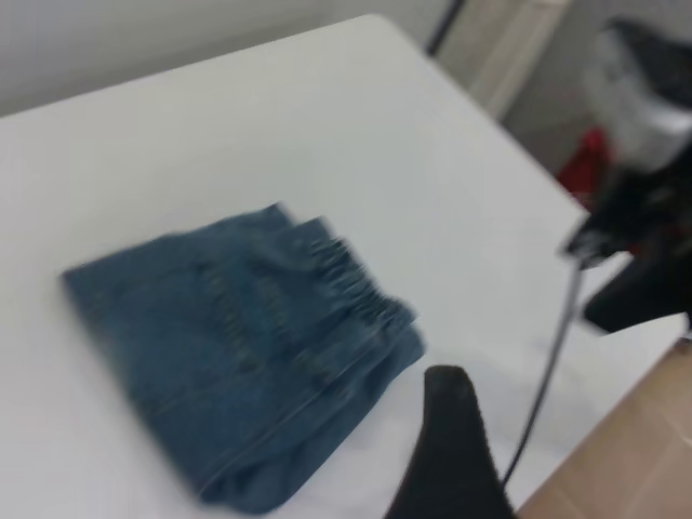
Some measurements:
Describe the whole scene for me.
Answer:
A folded blue denim garment lies on a plain white table. Blurry black gripper parts reach in from the right and bottom edges, and a tan floor shows past the table at the lower right. Something red is partly visible in the blurry background behind the gripper.
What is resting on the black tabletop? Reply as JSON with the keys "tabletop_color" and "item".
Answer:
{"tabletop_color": "white", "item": "folded blue denim garment"}
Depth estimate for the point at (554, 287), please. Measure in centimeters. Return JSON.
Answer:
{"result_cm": 82.1}
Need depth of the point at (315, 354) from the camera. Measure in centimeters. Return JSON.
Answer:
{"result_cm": 61.7}
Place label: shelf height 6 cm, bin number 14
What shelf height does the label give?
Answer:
The label gives a shelf height of 6 cm.
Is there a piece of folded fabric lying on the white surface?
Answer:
Yes, a piece of folded fabric is lying on the white surface.
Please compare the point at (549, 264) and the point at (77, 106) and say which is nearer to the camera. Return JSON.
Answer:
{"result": "point at (77, 106)"}
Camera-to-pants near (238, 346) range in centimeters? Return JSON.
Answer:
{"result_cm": 59.7}
